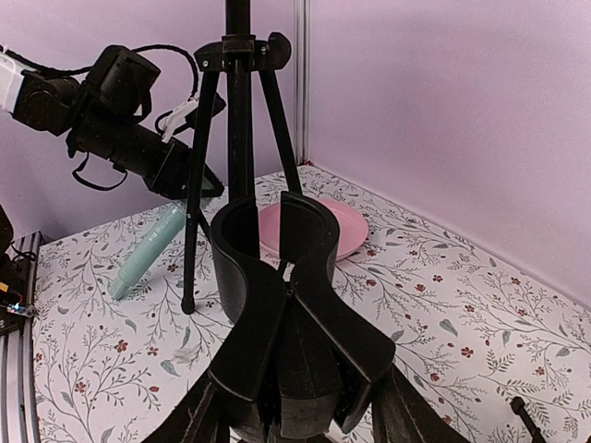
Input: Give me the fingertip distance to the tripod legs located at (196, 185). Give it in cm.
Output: 22.8 cm.
